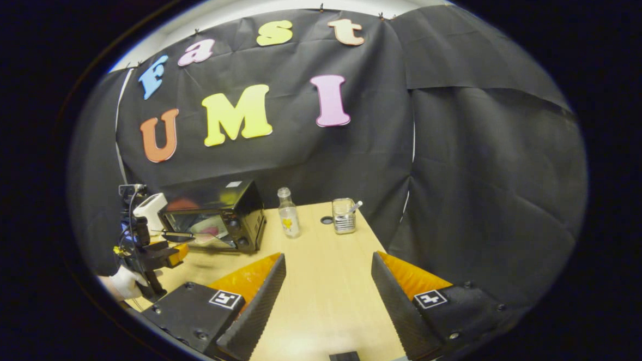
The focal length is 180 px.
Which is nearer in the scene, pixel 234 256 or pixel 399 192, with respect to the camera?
pixel 234 256

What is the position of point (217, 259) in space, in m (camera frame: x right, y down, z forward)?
(-0.366, 0.305, 0.471)

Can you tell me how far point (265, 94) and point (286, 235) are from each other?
2.393 feet

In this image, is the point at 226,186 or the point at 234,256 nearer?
the point at 234,256

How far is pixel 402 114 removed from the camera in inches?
31.54

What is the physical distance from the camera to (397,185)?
3.087 feet

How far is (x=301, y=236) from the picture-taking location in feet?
1.933

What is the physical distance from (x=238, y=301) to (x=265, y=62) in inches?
40.06

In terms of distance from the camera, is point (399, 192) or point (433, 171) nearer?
point (433, 171)

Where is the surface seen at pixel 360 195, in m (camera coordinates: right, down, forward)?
(0.216, 0.092, 0.934)

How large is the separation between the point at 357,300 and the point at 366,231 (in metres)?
0.301

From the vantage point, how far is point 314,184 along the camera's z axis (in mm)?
883

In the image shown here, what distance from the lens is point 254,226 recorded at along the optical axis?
538mm

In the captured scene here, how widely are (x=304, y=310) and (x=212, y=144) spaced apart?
2.868 ft

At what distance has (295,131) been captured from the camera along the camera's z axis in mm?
795

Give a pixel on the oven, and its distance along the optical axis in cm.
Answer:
(216,211), 43.6 cm

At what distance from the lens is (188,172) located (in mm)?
693

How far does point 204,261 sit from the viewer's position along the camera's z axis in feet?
1.480
